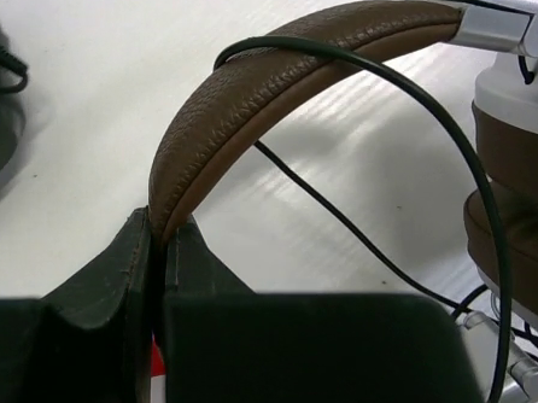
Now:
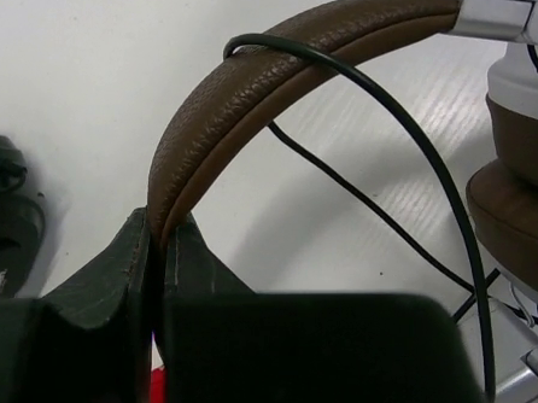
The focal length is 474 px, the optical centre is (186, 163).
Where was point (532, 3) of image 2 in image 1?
moved
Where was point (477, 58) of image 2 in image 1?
hidden
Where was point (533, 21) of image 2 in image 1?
moved
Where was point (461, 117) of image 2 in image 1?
hidden
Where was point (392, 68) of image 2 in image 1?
[452, 87]
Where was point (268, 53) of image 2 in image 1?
on the gripper
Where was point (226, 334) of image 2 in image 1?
on the gripper
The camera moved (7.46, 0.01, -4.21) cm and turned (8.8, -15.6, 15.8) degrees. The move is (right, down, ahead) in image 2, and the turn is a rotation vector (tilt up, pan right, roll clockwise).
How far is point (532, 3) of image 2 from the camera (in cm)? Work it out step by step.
Same point in image 1: it moved, so can't triangulate
Estimated depth ≈ 10.7 cm
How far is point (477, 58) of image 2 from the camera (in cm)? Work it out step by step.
Same point in image 1: hidden, so can't triangulate
Estimated depth ≈ 22.3 cm
